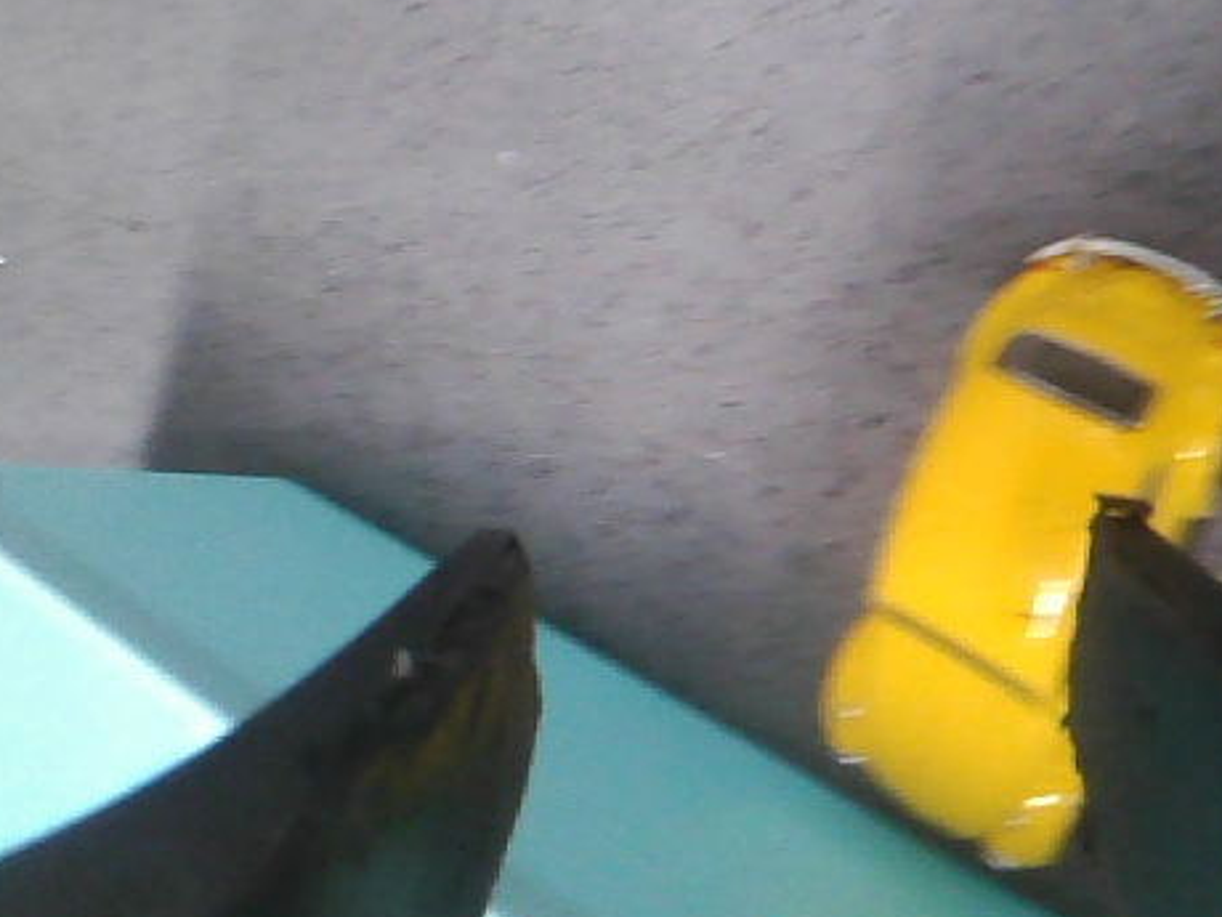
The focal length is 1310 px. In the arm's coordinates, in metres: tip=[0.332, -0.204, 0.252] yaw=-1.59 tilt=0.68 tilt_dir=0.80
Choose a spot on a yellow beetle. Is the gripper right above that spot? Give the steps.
Yellow beetle: pixel (1103, 376)
Going straight down, the gripper lands at: (1144, 570)
Offset right in the picture ≈ 0.000 m
Offset up in the picture ≈ 0.033 m
Picture right, in the arm's axes = (cos(yaw), sin(yaw)) = (cos(-1.59), sin(-1.59)) = (-0.019, -1.000)
Picture up, in the arm's axes = (-sin(yaw), cos(yaw)) = (1.000, -0.019)
Move = offset right * picture right + offset up * picture up = 0.000 * (-0.019, -1.000) + 0.033 * (1.000, -0.019) = (0.033, -0.001) m
Target = tip + move = (0.332, -0.204) + (0.033, -0.001) = (0.365, -0.205) m
Distance to move = sqrt(0.033^2 + (-0.001)^2) = 0.033 m
Lined up (within 0.02 m)? 0.033 >= 0.02, so no
